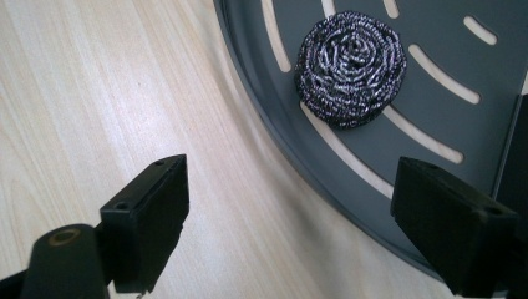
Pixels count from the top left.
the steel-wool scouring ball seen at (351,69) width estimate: 5.7 cm
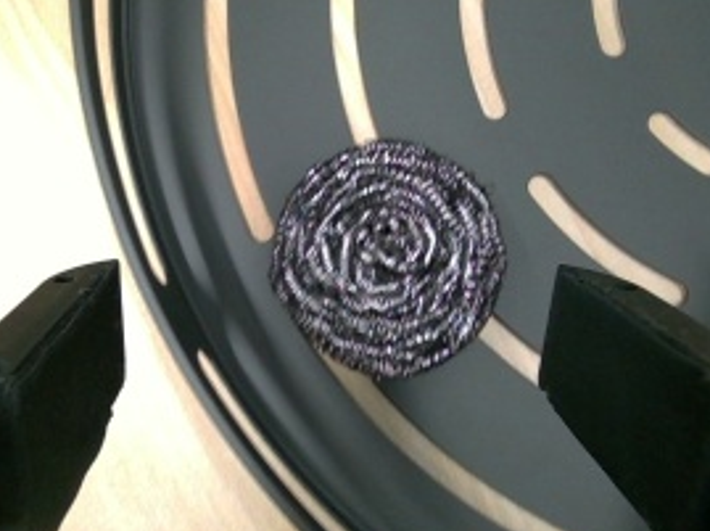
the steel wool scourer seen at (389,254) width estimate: 5.6 cm
